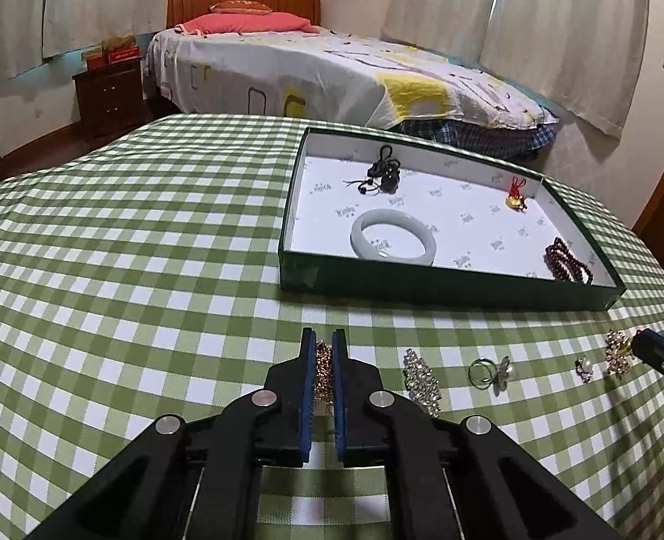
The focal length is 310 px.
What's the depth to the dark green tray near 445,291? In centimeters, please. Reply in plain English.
From the lens, the dark green tray near 445,291 is about 19.6 centimeters away.
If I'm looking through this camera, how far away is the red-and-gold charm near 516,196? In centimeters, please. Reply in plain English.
The range from the camera to the red-and-gold charm near 516,196 is 33.3 centimeters.
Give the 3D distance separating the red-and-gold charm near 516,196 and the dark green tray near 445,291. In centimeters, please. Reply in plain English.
A string stretched from the red-and-gold charm near 516,196 to the dark green tray near 445,291 would measure 23.5 centimeters.
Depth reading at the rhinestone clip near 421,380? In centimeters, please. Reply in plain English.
In this image, the depth of the rhinestone clip near 421,380 is roughly 15.9 centimeters.
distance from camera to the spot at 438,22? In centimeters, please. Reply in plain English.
The spot at 438,22 sits 138.0 centimeters from the camera.
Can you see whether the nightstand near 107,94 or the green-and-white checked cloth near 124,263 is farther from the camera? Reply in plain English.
For the nightstand near 107,94 versus the green-and-white checked cloth near 124,263, the deeper object is the nightstand.
